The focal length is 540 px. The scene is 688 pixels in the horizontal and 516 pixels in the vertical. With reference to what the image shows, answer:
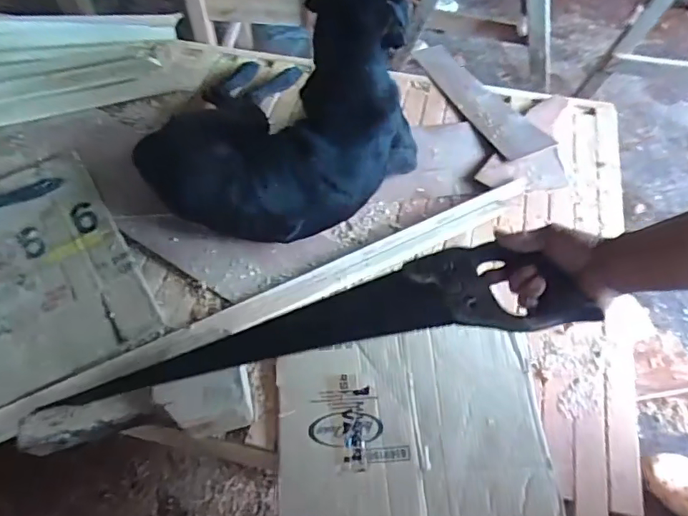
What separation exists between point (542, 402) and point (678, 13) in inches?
76.18

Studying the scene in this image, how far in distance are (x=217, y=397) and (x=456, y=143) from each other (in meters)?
0.698

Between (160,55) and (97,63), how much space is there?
150 mm

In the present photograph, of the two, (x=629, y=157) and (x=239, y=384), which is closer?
(x=239, y=384)

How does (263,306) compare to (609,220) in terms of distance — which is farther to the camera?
(609,220)

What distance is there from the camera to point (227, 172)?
34.90 inches

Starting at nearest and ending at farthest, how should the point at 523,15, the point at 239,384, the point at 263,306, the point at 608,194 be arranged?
the point at 239,384 < the point at 263,306 < the point at 608,194 < the point at 523,15

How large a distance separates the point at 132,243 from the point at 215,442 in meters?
0.390

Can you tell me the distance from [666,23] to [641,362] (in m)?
1.367

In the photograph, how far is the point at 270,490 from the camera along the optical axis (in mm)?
1158

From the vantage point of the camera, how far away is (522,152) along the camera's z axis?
108.3 cm

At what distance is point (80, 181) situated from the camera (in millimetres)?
994

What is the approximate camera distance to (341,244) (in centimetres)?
97.4

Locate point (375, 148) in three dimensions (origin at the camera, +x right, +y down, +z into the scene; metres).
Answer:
(0.053, -0.183, 0.897)

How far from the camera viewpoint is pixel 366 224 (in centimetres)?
100.5

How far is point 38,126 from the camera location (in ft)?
3.710

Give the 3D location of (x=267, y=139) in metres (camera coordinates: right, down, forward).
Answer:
(-0.137, -0.211, 0.956)

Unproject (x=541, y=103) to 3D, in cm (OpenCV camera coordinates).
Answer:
(42.7, -33.4, 116.7)

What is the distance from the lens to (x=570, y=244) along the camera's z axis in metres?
0.580

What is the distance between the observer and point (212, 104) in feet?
3.751

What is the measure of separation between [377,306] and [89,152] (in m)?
0.767

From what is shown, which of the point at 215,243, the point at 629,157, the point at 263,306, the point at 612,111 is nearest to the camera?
the point at 263,306
